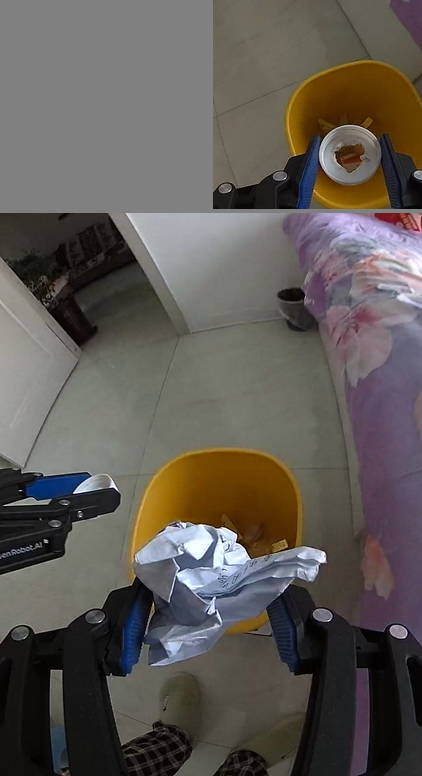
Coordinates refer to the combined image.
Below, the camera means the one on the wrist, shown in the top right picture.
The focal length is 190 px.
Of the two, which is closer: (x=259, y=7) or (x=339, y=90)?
(x=339, y=90)

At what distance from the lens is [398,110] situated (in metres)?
0.335

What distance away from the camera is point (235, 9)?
0.818 metres

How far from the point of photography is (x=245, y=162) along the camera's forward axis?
622mm

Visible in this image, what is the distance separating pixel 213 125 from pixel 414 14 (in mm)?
747

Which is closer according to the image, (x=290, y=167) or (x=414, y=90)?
(x=290, y=167)

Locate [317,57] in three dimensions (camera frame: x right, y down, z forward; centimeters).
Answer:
(-0.4, -18.4, 72.2)

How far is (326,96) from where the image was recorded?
36.5 cm

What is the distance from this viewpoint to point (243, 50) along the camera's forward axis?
0.746 m

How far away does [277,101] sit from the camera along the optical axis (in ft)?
2.228

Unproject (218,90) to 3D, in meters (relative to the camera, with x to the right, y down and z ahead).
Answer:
(-0.414, -0.052, 0.701)

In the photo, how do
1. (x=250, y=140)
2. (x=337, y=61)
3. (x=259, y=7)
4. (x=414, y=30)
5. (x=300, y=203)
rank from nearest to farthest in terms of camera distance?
(x=300, y=203) < (x=414, y=30) < (x=250, y=140) < (x=337, y=61) < (x=259, y=7)

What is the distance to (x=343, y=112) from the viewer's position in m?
0.473

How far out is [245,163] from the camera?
62.1 centimetres

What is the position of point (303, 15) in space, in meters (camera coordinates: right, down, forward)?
(-0.075, -0.398, 0.784)

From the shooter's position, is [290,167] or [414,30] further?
[414,30]

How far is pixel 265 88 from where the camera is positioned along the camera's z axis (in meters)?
0.693

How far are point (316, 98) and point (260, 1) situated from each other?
2.484ft

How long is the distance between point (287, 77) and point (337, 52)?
0.224m

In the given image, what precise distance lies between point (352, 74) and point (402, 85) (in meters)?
0.086

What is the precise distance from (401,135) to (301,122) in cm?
20.0

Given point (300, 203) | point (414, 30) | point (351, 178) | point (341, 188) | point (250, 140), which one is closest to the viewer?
point (300, 203)
